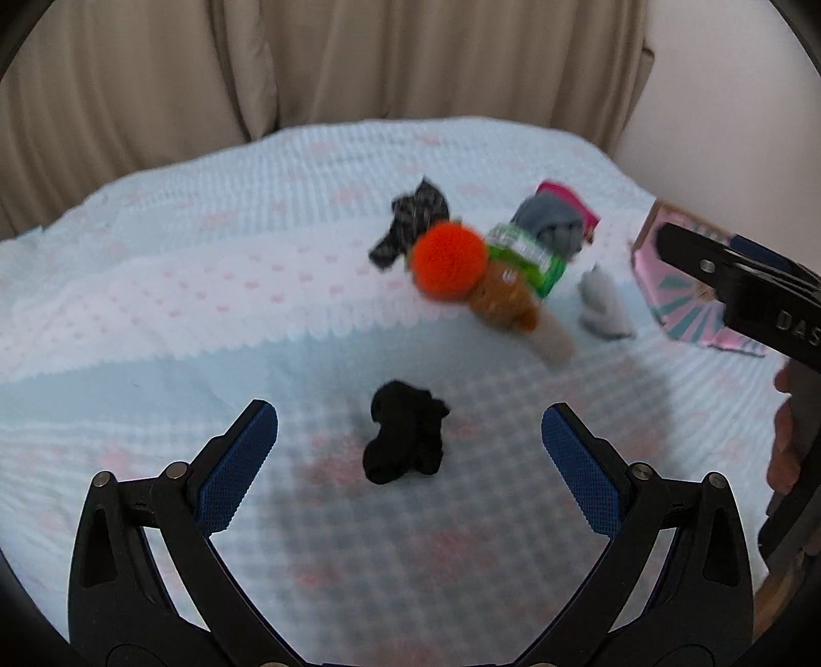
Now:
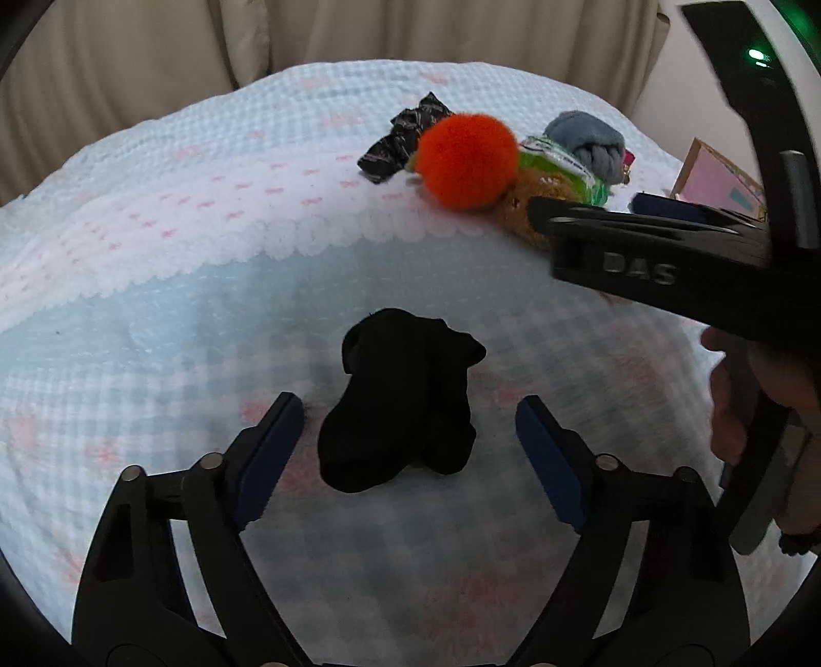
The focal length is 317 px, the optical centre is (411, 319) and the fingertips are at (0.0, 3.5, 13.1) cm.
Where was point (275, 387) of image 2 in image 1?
[330, 428]
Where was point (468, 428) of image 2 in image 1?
[439, 450]
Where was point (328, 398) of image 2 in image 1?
[363, 435]
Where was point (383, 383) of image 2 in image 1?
[395, 429]
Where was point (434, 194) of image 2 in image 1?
[424, 289]
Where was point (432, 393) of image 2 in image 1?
[421, 433]
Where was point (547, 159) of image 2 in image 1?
[511, 252]
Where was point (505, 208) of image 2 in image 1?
[475, 297]
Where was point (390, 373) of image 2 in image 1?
[399, 424]
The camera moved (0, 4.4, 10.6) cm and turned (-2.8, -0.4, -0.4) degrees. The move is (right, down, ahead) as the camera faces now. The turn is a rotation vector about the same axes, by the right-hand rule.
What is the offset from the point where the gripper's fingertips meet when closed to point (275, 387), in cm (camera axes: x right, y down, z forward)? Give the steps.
In image 1: (330, 428)
Lens distortion: small
With the camera's turn undone = (330, 428) rotated by (2.8, 0.4, 0.4) degrees = (333, 410)
Shift in x = 333 − 275 = 58 px
Pixels from centre = 333 − 411 = -78 px
Depth = (focal length × move right − pixels from centre × move ahead) ÷ shift = (317 × 0 − (-78) × 10.6) ÷ 58 = (0 − (-826.8)) ÷ 58 = 826.8 ÷ 58 = 14.3 cm
Right of the camera ≈ -6.7 cm
Down from the camera ≈ 3.3 cm
From the fingertips = (right, down, depth) − fingertips = (-6.7, 3.3, 14.3) − (0.0, 3.5, 13.1) = (-6.7, -0.2, 1.2) cm
Is that point where the fingertips would close? no
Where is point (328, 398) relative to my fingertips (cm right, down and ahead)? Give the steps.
In image 1: (363, 435)
Lens distortion: small
With the camera's turn undone = (363, 435) rotated by (2.8, 0.4, 0.4) degrees = (365, 417)
Shift in x = 365 − 328 = 37 px
Pixels from centre = 365 − 411 = -46 px
Depth = (focal length × move right − pixels from centre × move ahead) ÷ shift = (317 × 0 − (-46) × 10.6) ÷ 37 = (0 − (-487.6)) ÷ 37 = 487.6 ÷ 37 = 13.2 cm
Right of the camera ≈ -3.6 cm
Down from the camera ≈ 3.4 cm
From the fingertips = (right, down, depth) − fingertips = (-3.6, 3.4, 13.2) − (0.0, 3.5, 13.1) = (-3.6, -0.1, 0.1) cm
Is that point where the fingertips would close? maybe
